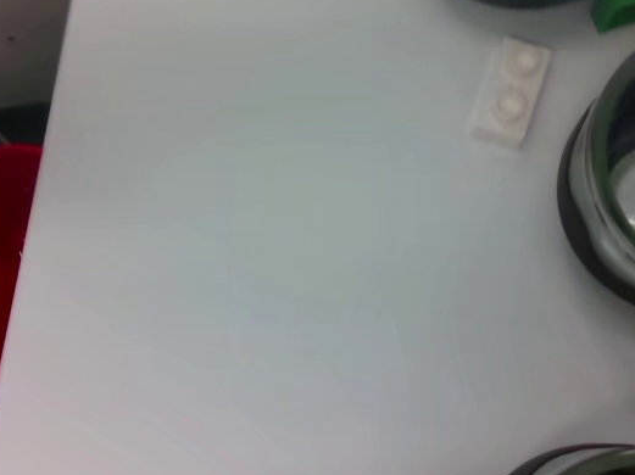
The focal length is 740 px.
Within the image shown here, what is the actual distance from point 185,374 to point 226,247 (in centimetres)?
4.2

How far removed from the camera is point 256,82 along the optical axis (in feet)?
0.84

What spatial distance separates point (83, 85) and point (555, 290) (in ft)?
0.56

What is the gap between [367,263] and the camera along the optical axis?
23.9 cm

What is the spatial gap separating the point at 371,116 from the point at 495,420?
0.11 metres

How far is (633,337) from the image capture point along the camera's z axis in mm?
231

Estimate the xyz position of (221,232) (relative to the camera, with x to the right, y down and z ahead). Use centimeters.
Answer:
(-3.2, -0.2, 24.3)

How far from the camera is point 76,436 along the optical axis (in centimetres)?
22.9

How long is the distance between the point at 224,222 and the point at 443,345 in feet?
0.27

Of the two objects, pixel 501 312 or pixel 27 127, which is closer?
pixel 501 312

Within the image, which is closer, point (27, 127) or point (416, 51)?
point (416, 51)

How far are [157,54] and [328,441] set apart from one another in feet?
0.47

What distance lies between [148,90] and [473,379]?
0.14 meters

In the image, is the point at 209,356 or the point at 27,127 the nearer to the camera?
the point at 209,356

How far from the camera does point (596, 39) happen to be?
25.4 centimetres

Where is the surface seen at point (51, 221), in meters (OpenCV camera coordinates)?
(-0.089, -0.006, 0.245)

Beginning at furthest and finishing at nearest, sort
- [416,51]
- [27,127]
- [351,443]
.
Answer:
[27,127]
[416,51]
[351,443]

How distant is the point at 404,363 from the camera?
23.1cm

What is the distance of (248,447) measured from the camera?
0.23 metres

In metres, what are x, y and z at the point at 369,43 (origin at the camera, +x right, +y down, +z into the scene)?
(0.018, -0.067, 0.256)

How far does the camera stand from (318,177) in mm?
246

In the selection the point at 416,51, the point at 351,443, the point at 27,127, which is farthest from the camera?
the point at 27,127

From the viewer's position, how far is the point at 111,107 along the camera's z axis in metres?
0.25
